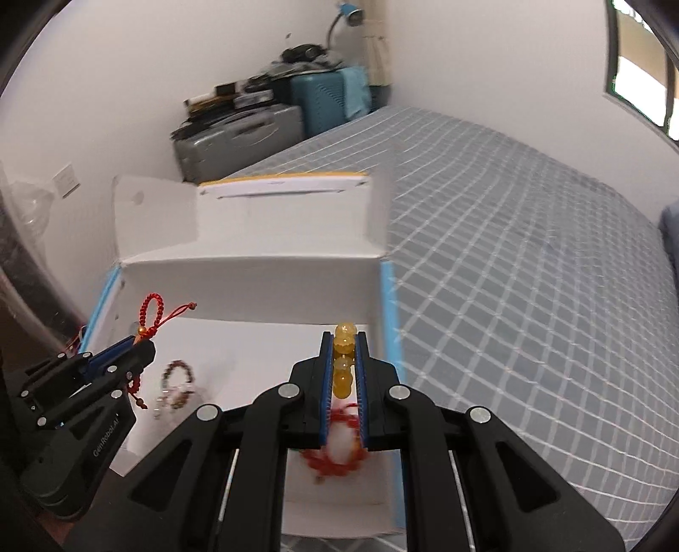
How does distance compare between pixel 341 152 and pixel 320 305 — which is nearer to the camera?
pixel 320 305

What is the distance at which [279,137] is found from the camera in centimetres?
81.0

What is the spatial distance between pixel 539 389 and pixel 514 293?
0.572 ft

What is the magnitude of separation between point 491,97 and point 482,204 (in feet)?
2.126

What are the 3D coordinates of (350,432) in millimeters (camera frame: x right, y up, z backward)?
(4, -165, -243)

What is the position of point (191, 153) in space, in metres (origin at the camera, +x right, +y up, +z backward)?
(-0.471, 0.374, -0.627)

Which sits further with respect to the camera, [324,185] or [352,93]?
[352,93]

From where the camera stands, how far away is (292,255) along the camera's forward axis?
0.245 m

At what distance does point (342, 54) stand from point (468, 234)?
1071mm

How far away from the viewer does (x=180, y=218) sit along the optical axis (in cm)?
39.7

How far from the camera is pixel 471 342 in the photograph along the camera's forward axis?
31.3 cm

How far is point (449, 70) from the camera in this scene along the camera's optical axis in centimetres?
79.3

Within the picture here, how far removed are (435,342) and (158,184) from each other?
47.8cm

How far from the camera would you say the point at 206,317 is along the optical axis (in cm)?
33.1

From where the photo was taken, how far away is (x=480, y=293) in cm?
37.5

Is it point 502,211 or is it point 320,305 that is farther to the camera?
point 502,211

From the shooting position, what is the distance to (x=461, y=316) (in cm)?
34.3
